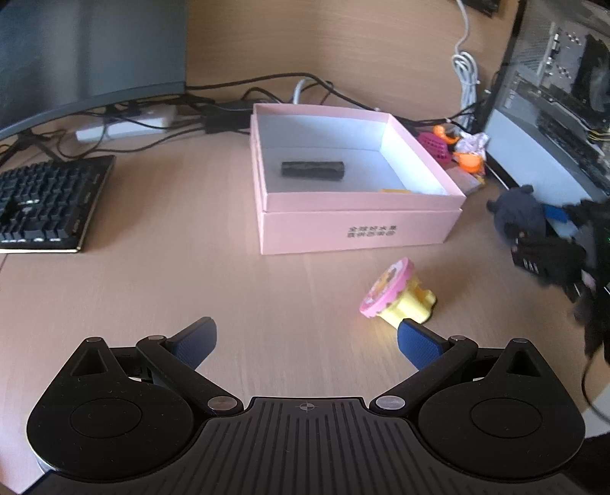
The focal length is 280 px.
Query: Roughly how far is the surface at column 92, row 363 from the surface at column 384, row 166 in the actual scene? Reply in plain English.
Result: ~39.7 centimetres
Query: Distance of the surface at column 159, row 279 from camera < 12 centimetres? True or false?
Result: false
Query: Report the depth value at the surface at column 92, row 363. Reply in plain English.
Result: Around 7.1 centimetres.
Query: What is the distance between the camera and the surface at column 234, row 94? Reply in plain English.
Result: 42.0 centimetres.
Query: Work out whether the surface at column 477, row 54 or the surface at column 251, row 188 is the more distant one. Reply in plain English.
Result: Looks like the surface at column 477, row 54.
